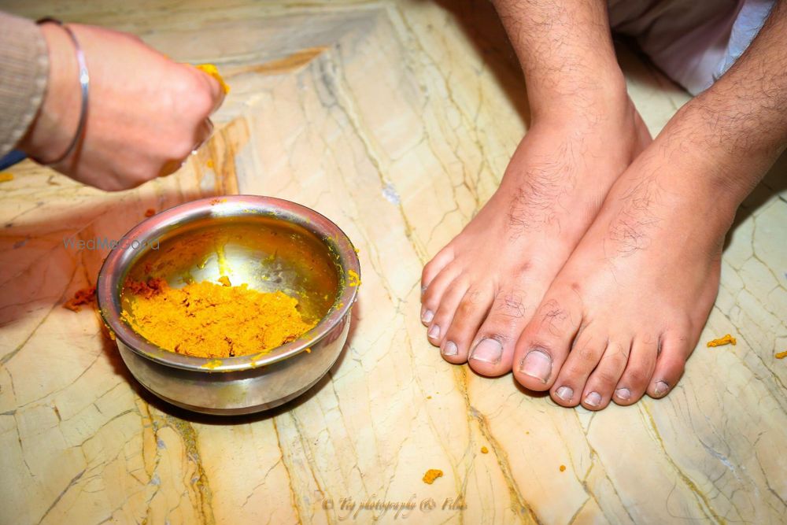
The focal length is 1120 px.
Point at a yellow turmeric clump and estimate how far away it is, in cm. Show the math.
Position in the image: (212, 319)
Edge pixels: (124, 311), (313, 327)
Apparent span = sqrt((313 - 124)^2 + (327 - 311)^2) = 190 px
Real span: about 12.8 cm
Distance from the camera = focal length * real span / apparent span = 1120 * 12.8 / 190 = 75.5 cm
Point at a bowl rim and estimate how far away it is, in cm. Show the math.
Position in the image: (219, 211)
Edge pixels: (96, 296), (358, 260)
Apparent span = sqrt((358 - 96)^2 + (296 - 260)^2) = 264 px
Real span: about 17.4 cm
Distance from the camera = focal length * real span / apparent span = 1120 * 17.4 / 264 = 73.8 cm
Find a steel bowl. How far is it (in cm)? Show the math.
Position in the image: (249, 261)
Edge pixels: (103, 316), (358, 278)
Apparent span = sqrt((358 - 103)^2 + (316 - 278)^2) = 258 px
Real span: about 17.6 cm
Distance from the camera = focal length * real span / apparent span = 1120 * 17.6 / 258 = 76.4 cm
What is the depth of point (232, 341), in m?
0.739
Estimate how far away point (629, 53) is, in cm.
104.7
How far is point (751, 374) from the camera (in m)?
0.782
